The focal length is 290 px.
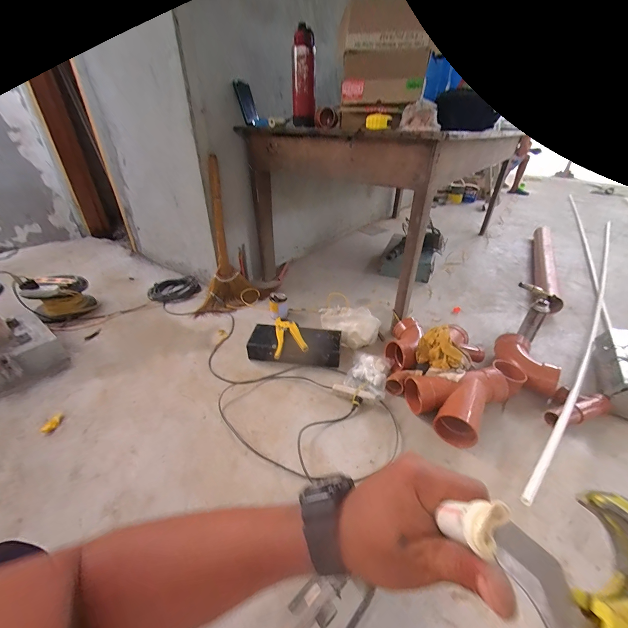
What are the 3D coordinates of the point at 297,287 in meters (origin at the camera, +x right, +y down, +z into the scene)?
(-0.095, -0.155, 1.679)

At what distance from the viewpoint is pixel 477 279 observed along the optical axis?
5.804 feet

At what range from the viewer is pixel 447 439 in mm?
861

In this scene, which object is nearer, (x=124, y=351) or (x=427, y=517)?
(x=427, y=517)

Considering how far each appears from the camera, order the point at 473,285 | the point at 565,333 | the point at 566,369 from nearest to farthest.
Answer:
the point at 566,369
the point at 565,333
the point at 473,285

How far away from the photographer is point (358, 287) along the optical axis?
5.586 feet

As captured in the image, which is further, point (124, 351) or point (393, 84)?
point (124, 351)

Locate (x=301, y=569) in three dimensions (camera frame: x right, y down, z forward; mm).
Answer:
(-10, 202, 229)

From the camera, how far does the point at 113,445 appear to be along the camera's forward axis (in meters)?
0.856

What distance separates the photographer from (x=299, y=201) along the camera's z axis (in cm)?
169.7

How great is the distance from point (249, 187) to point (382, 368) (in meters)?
1.097

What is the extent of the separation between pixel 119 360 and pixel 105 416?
0.966 feet

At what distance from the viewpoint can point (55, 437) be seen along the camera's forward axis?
0.868m

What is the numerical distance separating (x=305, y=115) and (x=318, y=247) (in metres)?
0.915

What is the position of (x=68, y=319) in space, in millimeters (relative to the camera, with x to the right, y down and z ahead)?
(-1142, 24, 1349)

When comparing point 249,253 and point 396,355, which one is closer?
point 396,355

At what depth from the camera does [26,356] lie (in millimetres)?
1040

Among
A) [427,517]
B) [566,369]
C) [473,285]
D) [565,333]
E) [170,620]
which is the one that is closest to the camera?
[427,517]

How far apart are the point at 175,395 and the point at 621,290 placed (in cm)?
261.2

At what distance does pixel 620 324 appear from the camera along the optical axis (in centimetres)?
138.3

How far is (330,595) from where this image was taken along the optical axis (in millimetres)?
493

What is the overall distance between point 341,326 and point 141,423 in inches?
31.12

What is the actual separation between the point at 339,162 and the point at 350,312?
63.3 cm
